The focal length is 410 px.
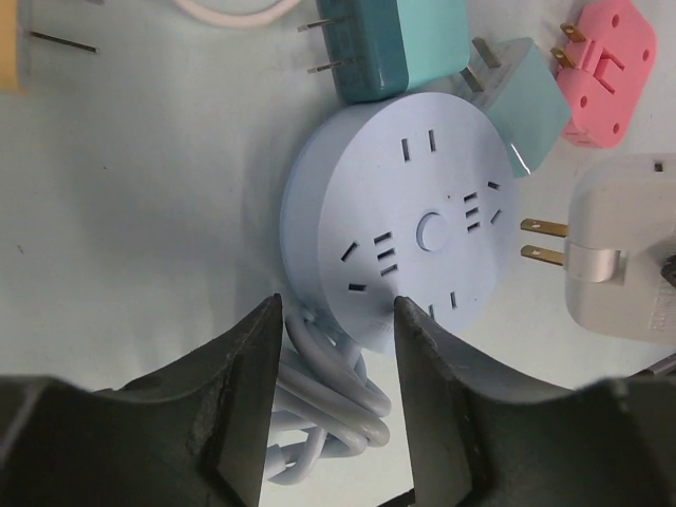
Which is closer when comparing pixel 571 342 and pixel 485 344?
pixel 485 344

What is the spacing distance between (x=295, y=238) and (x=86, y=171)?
0.221ft

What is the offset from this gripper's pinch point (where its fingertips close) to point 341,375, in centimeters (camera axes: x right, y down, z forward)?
(0.2, 2.3, -0.7)

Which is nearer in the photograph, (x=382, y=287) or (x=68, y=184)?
(x=68, y=184)

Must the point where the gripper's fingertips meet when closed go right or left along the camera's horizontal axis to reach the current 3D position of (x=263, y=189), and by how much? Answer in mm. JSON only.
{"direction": "left", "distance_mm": 27}

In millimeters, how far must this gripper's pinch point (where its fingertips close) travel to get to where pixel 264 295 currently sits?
32

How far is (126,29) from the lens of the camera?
119 millimetres

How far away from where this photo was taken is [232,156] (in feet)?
0.47

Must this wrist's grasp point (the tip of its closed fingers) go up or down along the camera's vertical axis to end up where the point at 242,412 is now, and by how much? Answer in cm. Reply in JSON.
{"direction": "down", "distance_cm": 1.8}

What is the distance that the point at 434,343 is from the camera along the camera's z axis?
0.10m

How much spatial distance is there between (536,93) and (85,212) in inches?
6.92

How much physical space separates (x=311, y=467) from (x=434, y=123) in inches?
5.51

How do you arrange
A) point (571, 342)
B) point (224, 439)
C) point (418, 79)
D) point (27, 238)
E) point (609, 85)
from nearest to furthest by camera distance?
1. point (224, 439)
2. point (27, 238)
3. point (418, 79)
4. point (609, 85)
5. point (571, 342)

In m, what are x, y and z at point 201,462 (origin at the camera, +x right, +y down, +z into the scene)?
(-0.023, 0.034, 0.068)

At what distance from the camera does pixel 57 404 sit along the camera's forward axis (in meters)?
0.04

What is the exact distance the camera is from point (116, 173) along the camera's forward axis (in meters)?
0.13

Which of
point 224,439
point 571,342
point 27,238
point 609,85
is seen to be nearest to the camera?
point 224,439

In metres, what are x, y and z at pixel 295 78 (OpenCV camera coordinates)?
(-0.017, -0.064, 0.147)

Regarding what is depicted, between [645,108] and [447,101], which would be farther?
[645,108]

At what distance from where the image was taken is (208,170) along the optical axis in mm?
140

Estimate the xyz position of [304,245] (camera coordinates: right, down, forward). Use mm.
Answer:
(-12, -4, 139)

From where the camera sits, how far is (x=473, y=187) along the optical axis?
0.538 feet

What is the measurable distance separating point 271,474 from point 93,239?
0.11 m

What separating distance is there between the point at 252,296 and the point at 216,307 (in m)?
0.01

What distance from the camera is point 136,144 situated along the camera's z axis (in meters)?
0.13

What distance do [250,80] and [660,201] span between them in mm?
131

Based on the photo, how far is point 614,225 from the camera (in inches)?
4.84
